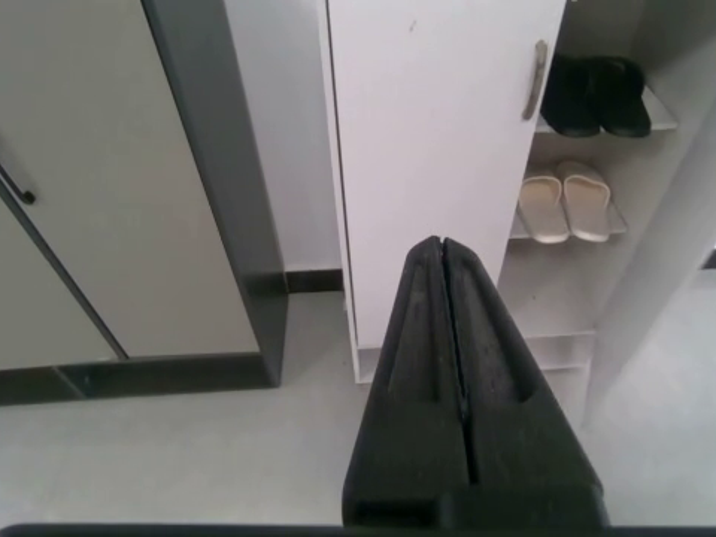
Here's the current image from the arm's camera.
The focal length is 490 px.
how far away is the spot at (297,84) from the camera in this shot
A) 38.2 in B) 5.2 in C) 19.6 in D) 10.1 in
A
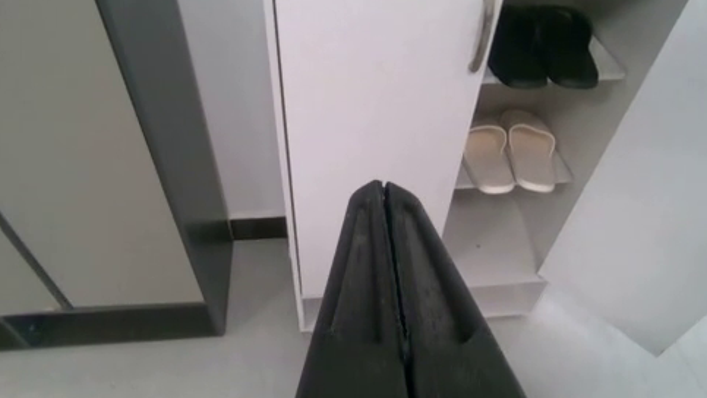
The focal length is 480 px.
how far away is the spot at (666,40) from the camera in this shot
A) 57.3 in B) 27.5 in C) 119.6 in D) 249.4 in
B
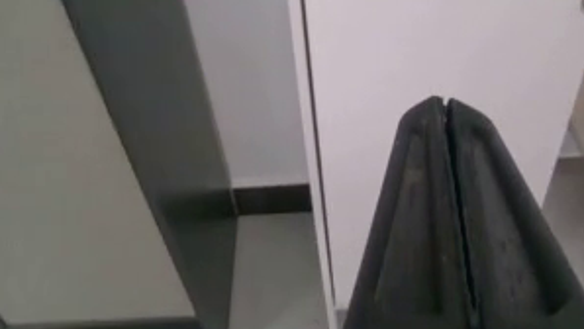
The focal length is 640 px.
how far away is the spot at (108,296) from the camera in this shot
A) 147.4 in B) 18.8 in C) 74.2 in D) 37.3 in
D
